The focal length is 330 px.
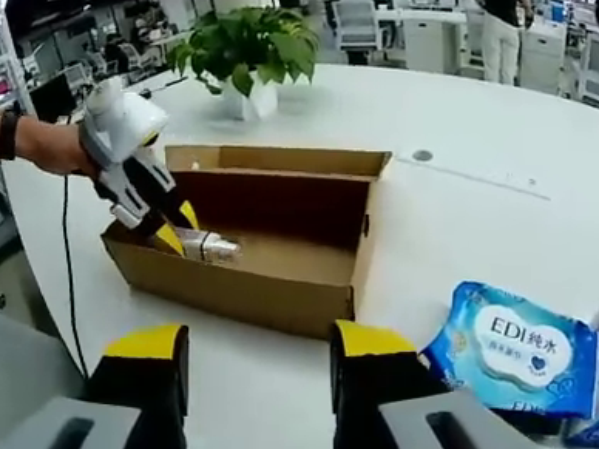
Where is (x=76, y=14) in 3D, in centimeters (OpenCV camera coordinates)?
(-399.4, -376.0, 395.8)

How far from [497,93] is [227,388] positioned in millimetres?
955

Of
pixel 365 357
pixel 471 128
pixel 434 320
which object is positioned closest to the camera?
pixel 365 357

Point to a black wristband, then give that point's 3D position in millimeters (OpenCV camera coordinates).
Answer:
[6, 135], at (-301, -84, 227)

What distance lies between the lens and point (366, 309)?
1.104 feet

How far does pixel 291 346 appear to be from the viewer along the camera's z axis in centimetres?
31.3

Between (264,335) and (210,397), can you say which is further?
(264,335)

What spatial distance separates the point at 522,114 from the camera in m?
0.642

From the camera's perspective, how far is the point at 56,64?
4.104 metres

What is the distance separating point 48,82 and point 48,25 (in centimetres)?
377.1

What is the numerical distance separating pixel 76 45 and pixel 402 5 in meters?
5.795

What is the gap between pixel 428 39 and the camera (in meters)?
2.533

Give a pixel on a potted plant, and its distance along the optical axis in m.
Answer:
[249,51], 0.643 m

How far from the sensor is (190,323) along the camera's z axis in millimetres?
344

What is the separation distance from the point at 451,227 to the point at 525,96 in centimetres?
66.6

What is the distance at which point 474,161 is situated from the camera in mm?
520

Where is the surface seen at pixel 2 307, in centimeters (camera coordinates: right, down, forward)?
(-173.8, 58.9, 130.4)

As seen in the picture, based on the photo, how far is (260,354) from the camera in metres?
0.309

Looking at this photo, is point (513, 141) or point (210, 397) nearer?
point (210, 397)

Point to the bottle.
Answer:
(210, 244)

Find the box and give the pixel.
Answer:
[272, 267]

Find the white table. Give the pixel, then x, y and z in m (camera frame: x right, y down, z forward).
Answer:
(504,173), at (0.357, -0.075, 0.480)
